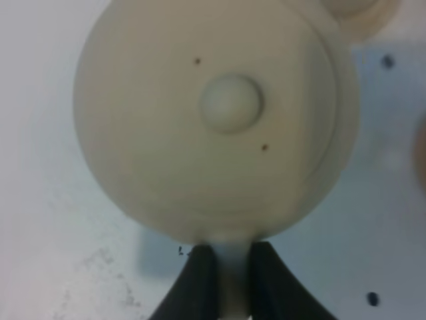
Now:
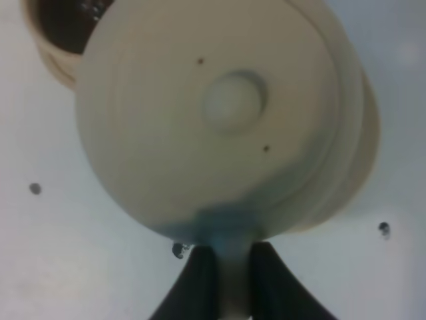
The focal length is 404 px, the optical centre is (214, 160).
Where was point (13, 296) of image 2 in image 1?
out of view
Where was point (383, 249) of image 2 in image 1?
out of view
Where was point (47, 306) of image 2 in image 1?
out of view
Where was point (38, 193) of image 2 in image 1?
[372, 301]
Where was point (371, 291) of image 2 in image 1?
out of view
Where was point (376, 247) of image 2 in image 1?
out of view
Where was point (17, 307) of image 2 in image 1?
out of view
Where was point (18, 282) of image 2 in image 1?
out of view
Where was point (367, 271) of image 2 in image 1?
out of view
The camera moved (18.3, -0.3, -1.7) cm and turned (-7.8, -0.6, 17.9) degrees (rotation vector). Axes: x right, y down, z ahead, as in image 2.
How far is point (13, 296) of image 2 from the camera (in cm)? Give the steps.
Match in image 1: out of view, so can't triangulate
Depth ≈ 21.6 cm
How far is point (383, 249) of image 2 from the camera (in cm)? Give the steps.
Match in image 1: out of view, so can't triangulate
Depth ≈ 22.2 cm
